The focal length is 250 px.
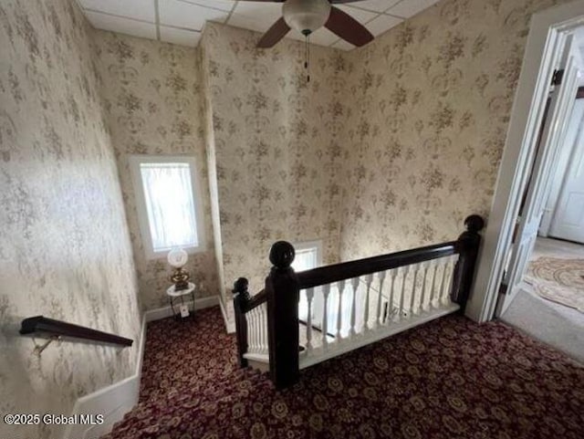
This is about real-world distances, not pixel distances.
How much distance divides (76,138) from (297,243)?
97.8 inches

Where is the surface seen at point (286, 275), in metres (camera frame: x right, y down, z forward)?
(-0.03, 0.29, 1.28)

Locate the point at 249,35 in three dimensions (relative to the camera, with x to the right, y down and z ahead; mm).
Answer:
(-434, -1883, 2549)

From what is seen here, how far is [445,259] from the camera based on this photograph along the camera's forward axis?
1.98 m

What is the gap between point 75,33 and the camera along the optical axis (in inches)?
76.2

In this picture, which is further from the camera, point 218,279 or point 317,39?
point 218,279

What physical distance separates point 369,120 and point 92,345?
124 inches

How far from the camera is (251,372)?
1.63 meters

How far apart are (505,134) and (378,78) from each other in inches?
58.0

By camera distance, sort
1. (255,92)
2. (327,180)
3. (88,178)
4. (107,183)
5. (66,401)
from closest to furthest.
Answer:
(66,401) → (88,178) → (107,183) → (255,92) → (327,180)

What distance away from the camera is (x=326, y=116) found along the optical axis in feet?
10.4

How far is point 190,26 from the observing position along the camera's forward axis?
2428 millimetres

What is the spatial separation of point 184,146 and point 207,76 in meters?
0.92

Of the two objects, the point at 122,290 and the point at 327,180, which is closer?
the point at 122,290

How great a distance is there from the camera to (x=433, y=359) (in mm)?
1628

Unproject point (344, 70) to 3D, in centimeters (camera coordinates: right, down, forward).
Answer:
(65, -185, 310)

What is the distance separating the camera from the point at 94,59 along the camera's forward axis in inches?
98.0

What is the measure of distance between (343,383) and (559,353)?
1.54m

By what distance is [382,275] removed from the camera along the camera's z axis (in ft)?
5.35

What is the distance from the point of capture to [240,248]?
305 cm

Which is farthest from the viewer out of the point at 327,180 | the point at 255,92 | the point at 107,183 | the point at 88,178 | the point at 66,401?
the point at 327,180

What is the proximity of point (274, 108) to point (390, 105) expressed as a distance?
1255 millimetres

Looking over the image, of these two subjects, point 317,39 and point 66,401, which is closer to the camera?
point 66,401
